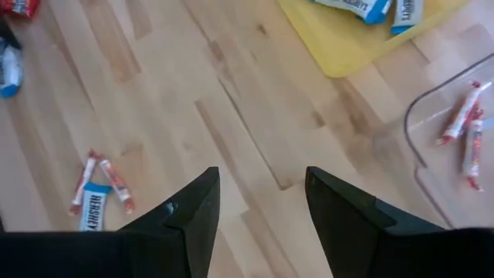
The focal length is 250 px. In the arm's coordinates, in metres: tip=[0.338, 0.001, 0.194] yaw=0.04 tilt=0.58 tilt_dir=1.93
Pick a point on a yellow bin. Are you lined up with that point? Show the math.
Yellow bin: pixel (345, 42)
Going straight down, the gripper lands at: (288, 182)
Gap right in the image ≈ 0.077 m
Gap up in the image ≈ 0.173 m
Image right, in the arm's axes = (cos(yaw), sin(yaw)) = (cos(0.04), sin(0.04)) = (0.999, 0.040)
Image up, in the arm's axes = (-sin(yaw), cos(yaw)) = (-0.040, 0.999)
Move = gap right × image right + gap up × image up = 0.077 × (0.999, 0.040) + 0.173 × (-0.040, 0.999) = (0.070, 0.176) m
Goal = tip + move = (0.338, 0.001) + (0.070, 0.176) = (0.408, 0.177) m
Length of the move = √(0.070² + 0.176²) = 0.189 m
Lined up (within 0.02 m)? 0.189 ≥ 0.02, so no
